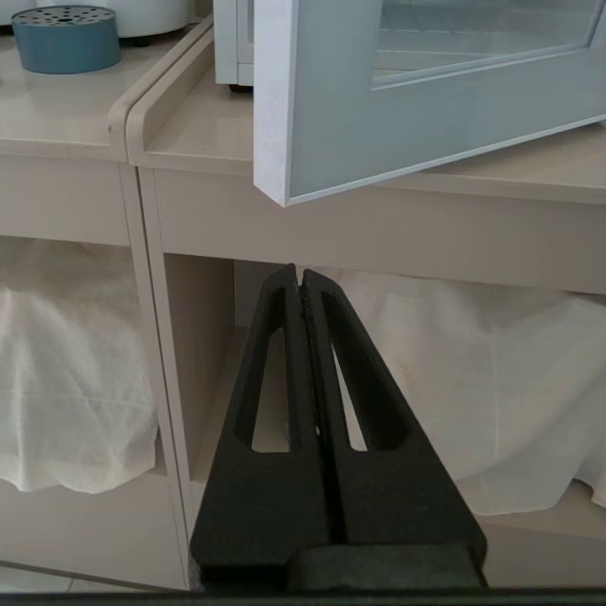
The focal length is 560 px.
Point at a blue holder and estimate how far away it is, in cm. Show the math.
Position in the image: (66, 34)
Edge pixels: (17, 45), (116, 34)
Size in the image = √((116 - 17)² + (45 - 34)²) = 100 px
Physical size ≈ 11.1 cm
Depth = focal length × physical size / size in the image = 560 × 11.1 / 100 = 62.2 cm
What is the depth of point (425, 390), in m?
0.709
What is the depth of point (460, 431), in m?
0.720
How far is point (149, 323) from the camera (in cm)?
60.4
